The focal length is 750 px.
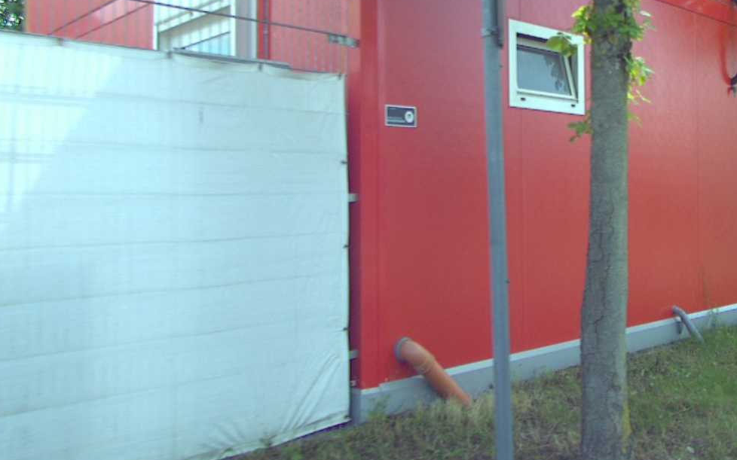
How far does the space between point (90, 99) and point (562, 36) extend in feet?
7.07

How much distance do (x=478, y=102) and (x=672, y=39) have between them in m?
2.50

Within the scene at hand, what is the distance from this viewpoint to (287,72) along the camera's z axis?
4.50m

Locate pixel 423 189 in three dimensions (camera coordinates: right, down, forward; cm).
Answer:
(30, -22, 405)

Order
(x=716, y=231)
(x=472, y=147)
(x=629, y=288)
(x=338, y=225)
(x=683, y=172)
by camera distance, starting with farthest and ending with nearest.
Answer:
(x=716, y=231) > (x=683, y=172) > (x=629, y=288) > (x=472, y=147) > (x=338, y=225)

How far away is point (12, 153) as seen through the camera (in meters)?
2.84

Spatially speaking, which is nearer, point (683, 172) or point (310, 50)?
point (310, 50)

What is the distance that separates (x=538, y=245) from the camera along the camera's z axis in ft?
16.4

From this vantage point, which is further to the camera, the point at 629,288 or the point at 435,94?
the point at 629,288

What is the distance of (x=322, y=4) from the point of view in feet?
13.7

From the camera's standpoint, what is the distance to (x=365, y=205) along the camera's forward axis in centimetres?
399

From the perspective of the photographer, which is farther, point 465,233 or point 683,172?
point 683,172

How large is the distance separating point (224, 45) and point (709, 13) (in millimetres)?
4926

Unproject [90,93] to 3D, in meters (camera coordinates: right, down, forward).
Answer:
(-1.13, -0.54, 3.03)

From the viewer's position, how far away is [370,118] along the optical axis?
13.0 feet

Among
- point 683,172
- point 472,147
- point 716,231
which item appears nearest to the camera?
point 472,147

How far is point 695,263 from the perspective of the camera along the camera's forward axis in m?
6.38

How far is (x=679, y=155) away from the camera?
20.3 feet

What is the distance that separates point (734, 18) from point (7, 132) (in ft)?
21.1

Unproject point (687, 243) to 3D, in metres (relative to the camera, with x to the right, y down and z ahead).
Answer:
(2.67, 0.10, 6.27)

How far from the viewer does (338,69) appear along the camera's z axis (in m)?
3.86

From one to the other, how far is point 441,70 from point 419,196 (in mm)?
744

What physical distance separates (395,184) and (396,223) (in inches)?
8.4
